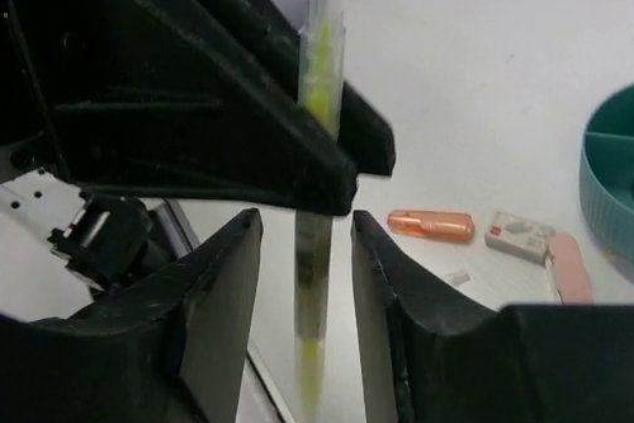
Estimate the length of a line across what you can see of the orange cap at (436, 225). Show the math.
Actual size ≈ 8.3 cm
Opposite edges: (388, 223), (473, 228)
Apparent size = √((473 − 388)² + (228 − 223)²) = 85 px
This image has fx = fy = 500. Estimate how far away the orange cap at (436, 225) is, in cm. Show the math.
Distance from the camera = focal length × actual size ÷ apparent size = 500 × 8.3 ÷ 85 = 48.8 cm
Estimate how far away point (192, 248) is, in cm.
58.6
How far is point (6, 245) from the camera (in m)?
0.69
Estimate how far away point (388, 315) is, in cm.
7.5
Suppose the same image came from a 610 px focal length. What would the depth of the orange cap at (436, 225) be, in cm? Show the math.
Distance from the camera = focal length × actual size ÷ apparent size = 610 × 8.3 ÷ 85 = 59.6 cm
